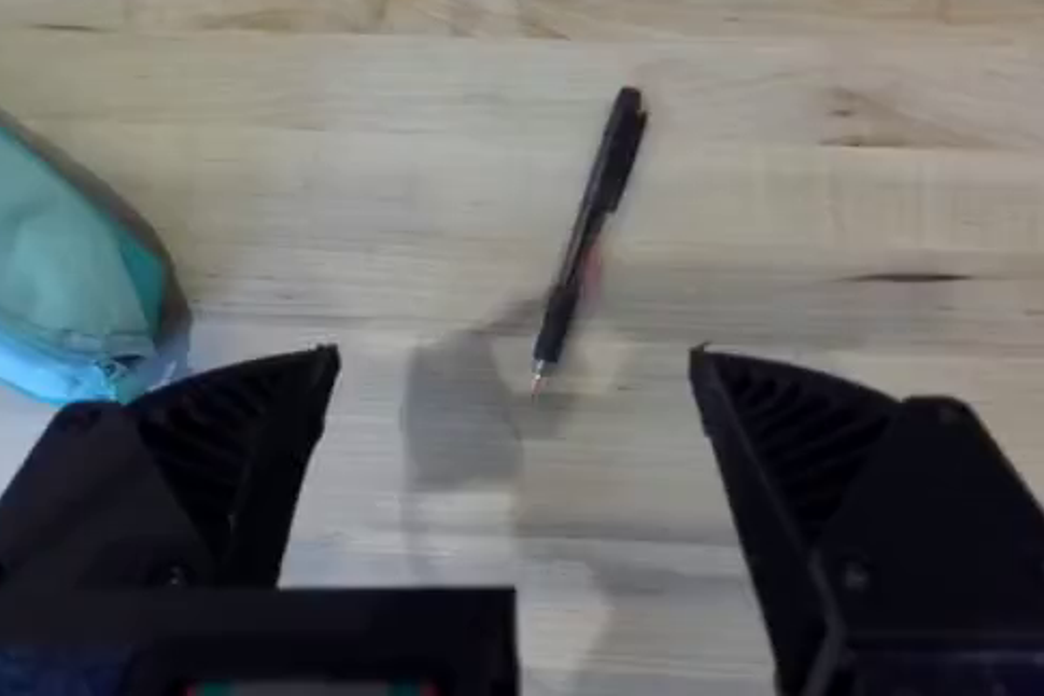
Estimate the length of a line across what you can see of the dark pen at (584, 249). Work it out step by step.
Actual span ~ 14.2 cm
Edges: (537, 392), (637, 91)
Span in the image = sqrt((637 - 537)**2 + (392 - 91)**2) = 317 px
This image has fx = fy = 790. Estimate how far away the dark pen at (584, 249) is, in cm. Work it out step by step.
Depth = focal length * actual span / span in the image = 790 * 14.2 / 317 = 35.4 cm
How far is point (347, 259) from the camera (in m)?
0.36
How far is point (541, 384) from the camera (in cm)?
35.7
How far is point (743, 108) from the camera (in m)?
0.36
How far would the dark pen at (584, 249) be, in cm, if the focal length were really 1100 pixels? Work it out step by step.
Depth = focal length * actual span / span in the image = 1100 * 14.2 / 317 = 49.3 cm
